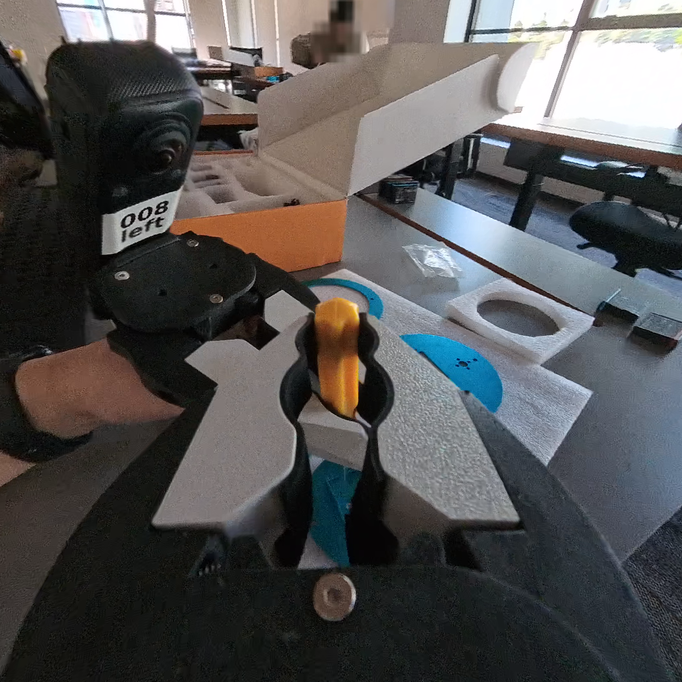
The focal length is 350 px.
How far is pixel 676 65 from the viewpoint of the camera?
2.518 meters

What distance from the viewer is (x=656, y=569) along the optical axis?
0.847 meters

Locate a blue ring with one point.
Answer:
[371, 298]

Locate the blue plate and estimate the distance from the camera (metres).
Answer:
[329, 513], 0.210 metres

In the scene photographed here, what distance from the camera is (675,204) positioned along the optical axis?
1023 mm

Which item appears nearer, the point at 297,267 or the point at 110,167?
the point at 110,167

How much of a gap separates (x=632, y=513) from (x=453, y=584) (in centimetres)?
25.8

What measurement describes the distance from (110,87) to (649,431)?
0.390 metres

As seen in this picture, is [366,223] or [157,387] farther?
[366,223]

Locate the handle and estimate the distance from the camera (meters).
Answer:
(336, 354), 0.131 meters

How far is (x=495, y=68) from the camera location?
1.520 feet

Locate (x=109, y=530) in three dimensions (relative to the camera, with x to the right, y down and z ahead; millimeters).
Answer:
(-41, 34, 61)

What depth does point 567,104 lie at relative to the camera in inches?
124.65

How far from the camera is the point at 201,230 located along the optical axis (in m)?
0.378

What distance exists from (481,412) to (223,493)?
62 millimetres

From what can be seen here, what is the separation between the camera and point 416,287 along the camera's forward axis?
0.451m

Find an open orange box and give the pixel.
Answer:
(284, 232)

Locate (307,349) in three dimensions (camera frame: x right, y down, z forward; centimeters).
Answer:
(-1.2, 0.3, 12.7)

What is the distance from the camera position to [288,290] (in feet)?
0.621

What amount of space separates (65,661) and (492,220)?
29.76 inches

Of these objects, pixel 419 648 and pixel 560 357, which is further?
pixel 560 357

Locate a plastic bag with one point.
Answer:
(431,257)
